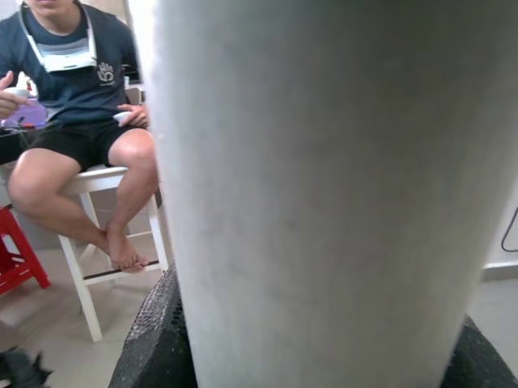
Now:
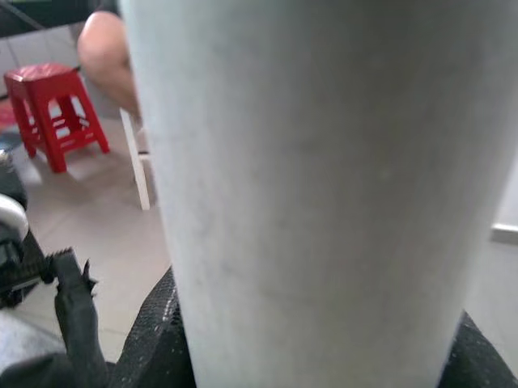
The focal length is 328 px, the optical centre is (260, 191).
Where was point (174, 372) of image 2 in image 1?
on the gripper
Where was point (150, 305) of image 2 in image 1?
on the gripper
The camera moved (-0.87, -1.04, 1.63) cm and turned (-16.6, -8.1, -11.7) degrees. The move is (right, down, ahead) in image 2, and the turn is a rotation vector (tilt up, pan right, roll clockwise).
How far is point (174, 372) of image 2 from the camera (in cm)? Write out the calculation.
In image 1: it moves with the camera, so can't triangulate
Depth ≈ 6.0 cm
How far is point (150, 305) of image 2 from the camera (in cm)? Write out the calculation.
In image 1: it moves with the camera, so can't triangulate
Depth ≈ 6.9 cm
